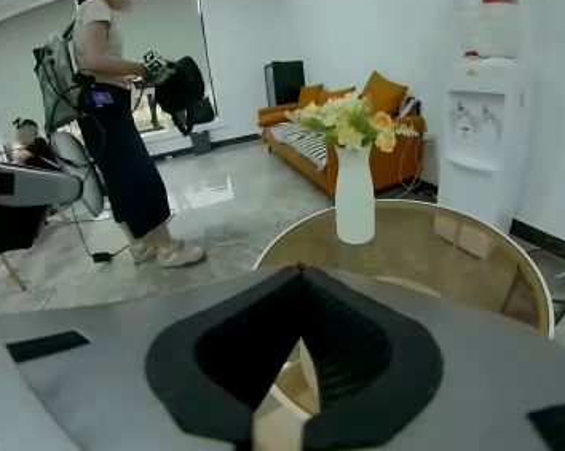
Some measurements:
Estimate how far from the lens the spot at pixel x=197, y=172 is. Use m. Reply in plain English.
Roughly 2.54 m from the viewpoint.
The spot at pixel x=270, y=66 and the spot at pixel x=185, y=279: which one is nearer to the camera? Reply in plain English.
The spot at pixel x=185, y=279.
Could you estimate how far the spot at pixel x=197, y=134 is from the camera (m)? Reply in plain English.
Depth: 3.05 m.
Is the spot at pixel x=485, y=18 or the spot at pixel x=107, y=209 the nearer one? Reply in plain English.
The closer one is the spot at pixel x=485, y=18.
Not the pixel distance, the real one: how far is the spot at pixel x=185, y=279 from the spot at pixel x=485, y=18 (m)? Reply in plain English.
They're about 1.71 m apart.
